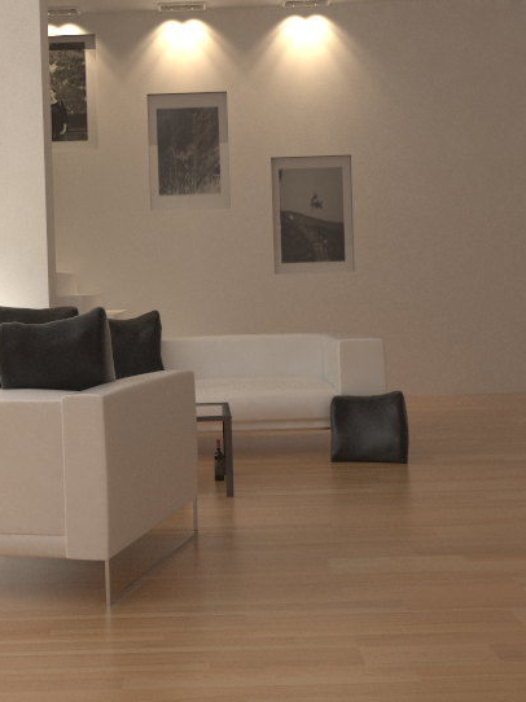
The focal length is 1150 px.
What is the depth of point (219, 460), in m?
6.524
